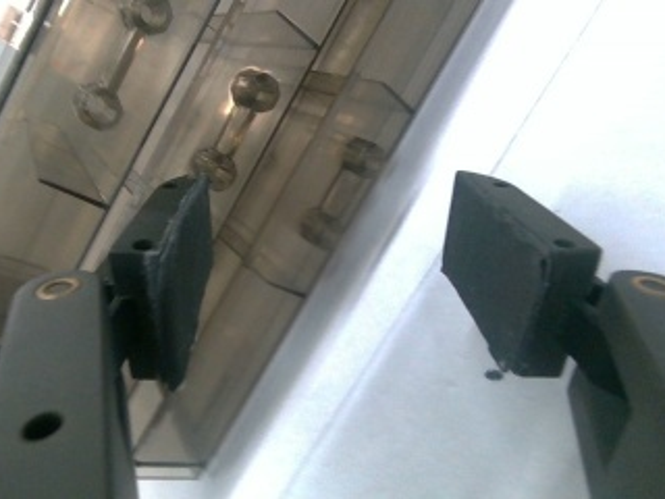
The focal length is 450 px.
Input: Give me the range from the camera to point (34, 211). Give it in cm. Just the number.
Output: 10.9
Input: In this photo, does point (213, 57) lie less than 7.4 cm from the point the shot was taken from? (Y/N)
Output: N
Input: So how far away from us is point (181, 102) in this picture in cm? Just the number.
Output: 11.9
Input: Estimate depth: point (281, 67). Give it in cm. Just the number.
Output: 13.1
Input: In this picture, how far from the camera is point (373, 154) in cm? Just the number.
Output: 15.5
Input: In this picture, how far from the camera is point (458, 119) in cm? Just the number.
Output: 14.1
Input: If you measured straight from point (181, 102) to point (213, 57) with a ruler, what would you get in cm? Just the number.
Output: 1.5
